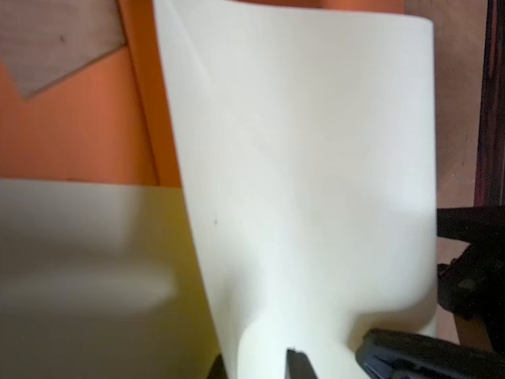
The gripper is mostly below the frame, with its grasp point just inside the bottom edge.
Before approaching the cream paper at pixel x=298, y=160, the arm must first move 1.3 cm right and 4.7 cm up.
Along the tool axis, the cream paper at pixel x=298, y=160 sits beyond the tool tip by 3.1 cm.
